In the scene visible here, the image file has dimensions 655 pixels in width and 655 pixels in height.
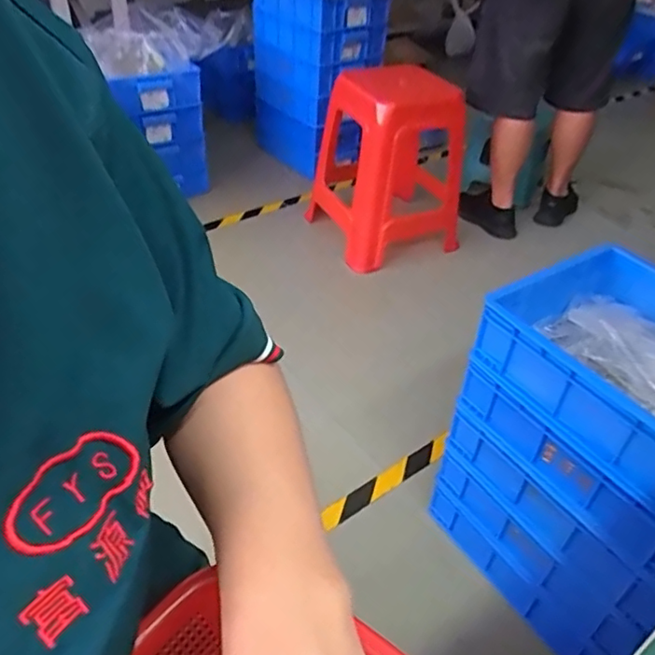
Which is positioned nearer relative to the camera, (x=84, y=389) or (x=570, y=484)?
(x=84, y=389)

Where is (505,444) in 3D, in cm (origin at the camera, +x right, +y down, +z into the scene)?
(26.5, 17.5, 87.3)

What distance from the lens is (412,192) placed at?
1916 mm

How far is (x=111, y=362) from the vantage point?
0.646ft

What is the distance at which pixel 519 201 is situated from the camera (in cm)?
190.7

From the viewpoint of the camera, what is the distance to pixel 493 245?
1882 millimetres

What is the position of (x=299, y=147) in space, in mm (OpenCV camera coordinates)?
(-97, -634, 2064)

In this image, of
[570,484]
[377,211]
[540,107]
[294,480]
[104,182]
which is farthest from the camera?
[540,107]

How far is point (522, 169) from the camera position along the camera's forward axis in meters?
1.849

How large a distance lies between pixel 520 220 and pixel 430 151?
508mm

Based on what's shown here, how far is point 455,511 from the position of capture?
103.7 cm

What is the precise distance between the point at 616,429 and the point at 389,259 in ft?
4.280

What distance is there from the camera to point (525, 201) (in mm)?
1906

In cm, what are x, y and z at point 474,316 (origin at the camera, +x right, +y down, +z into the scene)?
(44.4, -3.2, 176.7)

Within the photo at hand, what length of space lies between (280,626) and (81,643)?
0.066 metres

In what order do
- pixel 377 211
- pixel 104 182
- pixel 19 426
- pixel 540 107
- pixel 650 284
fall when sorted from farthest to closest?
1. pixel 540 107
2. pixel 377 211
3. pixel 650 284
4. pixel 104 182
5. pixel 19 426

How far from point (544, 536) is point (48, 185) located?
0.870m

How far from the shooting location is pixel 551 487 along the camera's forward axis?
823mm

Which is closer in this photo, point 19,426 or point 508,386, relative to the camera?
point 19,426

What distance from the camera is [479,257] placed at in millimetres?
1758

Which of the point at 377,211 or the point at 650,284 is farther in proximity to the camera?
the point at 377,211

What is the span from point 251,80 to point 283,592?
2321 millimetres

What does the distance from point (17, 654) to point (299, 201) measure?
6.273 ft
